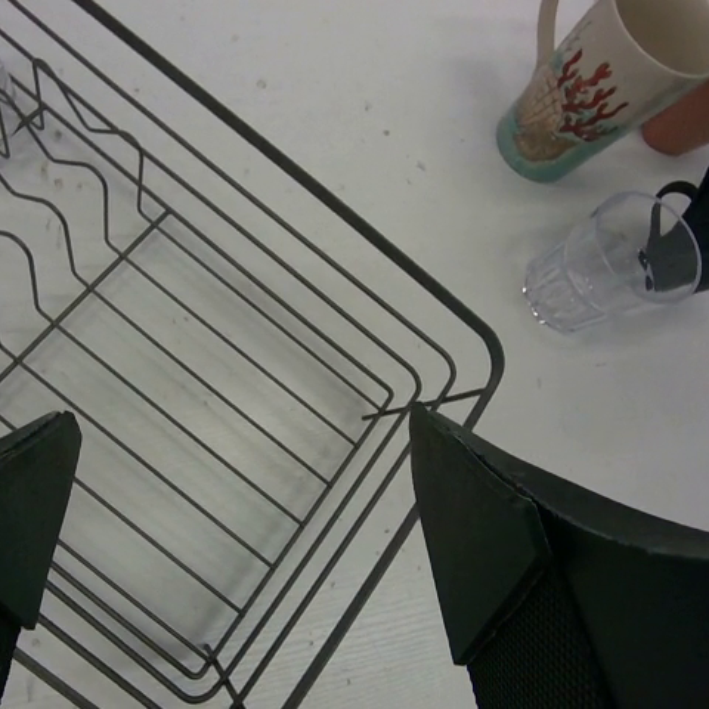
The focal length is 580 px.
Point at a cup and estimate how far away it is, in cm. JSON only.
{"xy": [596, 276], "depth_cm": 38.5}
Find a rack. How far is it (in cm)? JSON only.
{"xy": [84, 265], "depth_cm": 37.6}
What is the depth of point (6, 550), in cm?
11.0
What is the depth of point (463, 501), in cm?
10.7
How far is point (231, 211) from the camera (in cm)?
41.2
